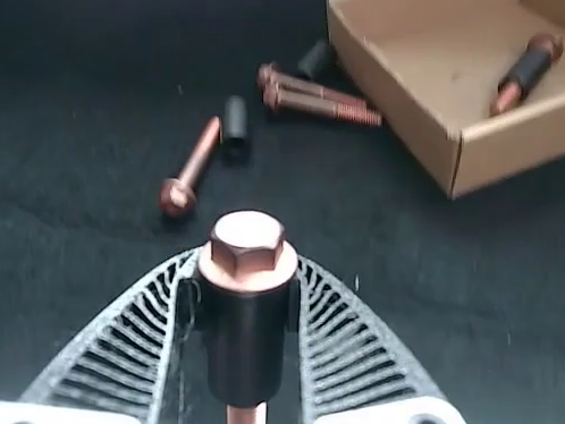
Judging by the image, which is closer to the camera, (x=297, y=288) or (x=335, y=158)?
(x=297, y=288)

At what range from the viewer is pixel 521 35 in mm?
348

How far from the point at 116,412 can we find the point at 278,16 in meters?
0.377

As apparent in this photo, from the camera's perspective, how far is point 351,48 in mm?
317

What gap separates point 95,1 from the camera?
17.94 inches

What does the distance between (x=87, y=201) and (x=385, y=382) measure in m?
0.239

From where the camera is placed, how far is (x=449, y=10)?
0.364 metres

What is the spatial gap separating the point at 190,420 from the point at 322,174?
0.147 m

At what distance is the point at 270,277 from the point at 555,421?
0.478 ft

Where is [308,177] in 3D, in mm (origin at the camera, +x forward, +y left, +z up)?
(294, -15, 20)

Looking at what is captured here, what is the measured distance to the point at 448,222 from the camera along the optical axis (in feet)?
0.861

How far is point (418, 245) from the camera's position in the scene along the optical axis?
0.256m

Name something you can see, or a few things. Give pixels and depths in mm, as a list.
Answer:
- copper held bolt [251,245]: 114 mm
- black sleeve [241,332]: 119 mm

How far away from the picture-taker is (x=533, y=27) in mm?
351

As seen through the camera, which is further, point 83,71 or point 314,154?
point 83,71

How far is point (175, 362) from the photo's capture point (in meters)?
0.099

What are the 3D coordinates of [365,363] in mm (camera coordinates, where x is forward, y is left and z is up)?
(100, -16, -28)

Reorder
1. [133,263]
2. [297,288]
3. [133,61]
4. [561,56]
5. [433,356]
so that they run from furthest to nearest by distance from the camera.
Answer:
[133,61] → [561,56] → [133,263] → [433,356] → [297,288]
